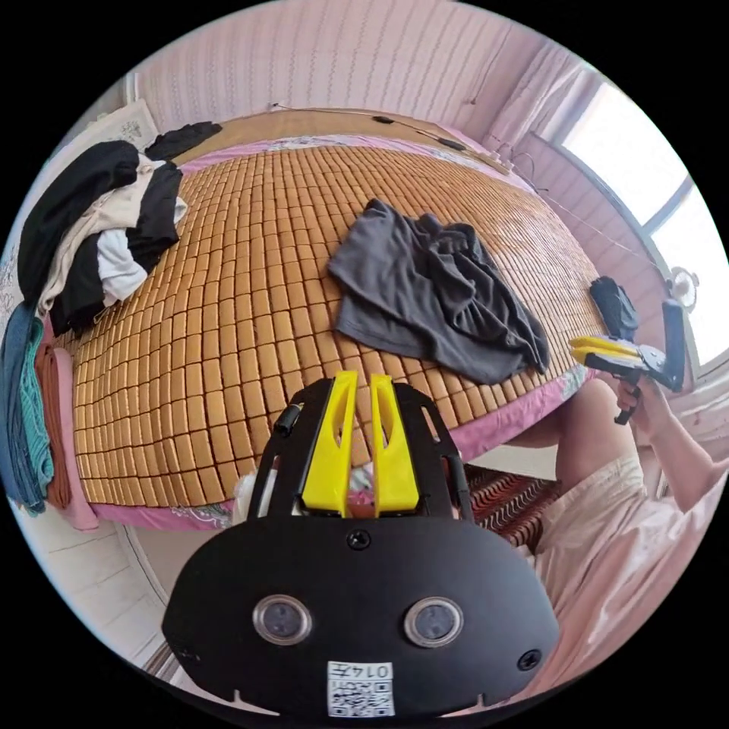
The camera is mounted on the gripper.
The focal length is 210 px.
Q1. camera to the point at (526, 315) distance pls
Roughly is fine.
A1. Approx. 35 centimeters

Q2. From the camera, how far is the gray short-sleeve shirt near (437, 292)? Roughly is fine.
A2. Approx. 32 centimeters

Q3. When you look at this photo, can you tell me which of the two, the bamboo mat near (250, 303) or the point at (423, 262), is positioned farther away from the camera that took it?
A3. The point at (423, 262)

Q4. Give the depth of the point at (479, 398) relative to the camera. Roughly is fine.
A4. Approx. 29 centimeters

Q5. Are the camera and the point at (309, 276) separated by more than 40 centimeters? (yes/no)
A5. No

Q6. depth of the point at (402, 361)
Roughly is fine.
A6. Approx. 28 centimeters

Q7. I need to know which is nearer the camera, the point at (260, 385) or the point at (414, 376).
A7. The point at (260, 385)

